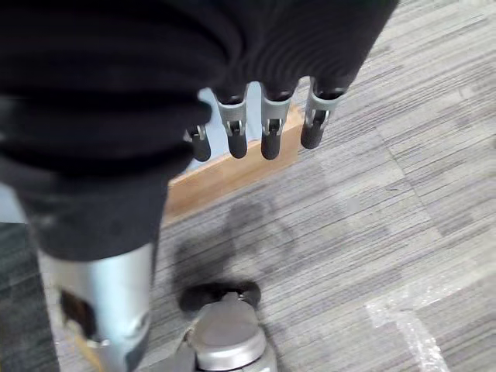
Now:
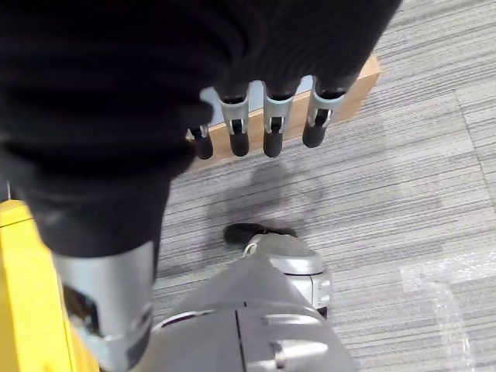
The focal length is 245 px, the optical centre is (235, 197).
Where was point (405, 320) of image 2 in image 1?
[384, 359]
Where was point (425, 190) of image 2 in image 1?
[372, 220]
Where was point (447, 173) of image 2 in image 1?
[387, 201]
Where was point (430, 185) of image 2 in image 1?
[375, 215]
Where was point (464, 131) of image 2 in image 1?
[392, 161]
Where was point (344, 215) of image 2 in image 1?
[303, 256]
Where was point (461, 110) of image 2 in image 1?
[385, 143]
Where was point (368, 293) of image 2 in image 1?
[342, 336]
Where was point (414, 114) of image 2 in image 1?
[346, 152]
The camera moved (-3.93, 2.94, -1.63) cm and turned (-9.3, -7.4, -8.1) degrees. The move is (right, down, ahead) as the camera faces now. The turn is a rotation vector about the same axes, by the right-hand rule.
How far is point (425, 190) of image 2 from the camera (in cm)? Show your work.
Match in image 1: (372, 220)
Lens distortion: small
With the camera's turn undone = (372, 220) rotated by (9.3, 7.4, 8.1) degrees = (413, 203)
Shift in y = 203 − 190 = 13 px
Pixels from centre = 203 − 197 = 6 px
Depth = (focal length × move down − pixels from centre × move ahead) / shift = (245 × 2.94 − 6 × (-1.63)) / 13 = (720.3 − (-9.78)) / 13 = 730.08 / 13 = 56.2 cm
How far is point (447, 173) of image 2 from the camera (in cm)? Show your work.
Match in image 1: (387, 201)
Lens distortion: small
With the camera's turn undone = (387, 201) rotated by (9.3, 7.4, 8.1) degrees = (436, 186)
Shift in y = 186 − 173 = 13 px
Pixels from centre = 186 − 197 = -11 px
Depth = (focal length × move down − pixels from centre × move ahead) / shift = (245 × 2.94 − (-11) × (-1.63)) / 13 = (720.3 − 17.93) / 13 = 702.37 / 13 = 54.0 cm
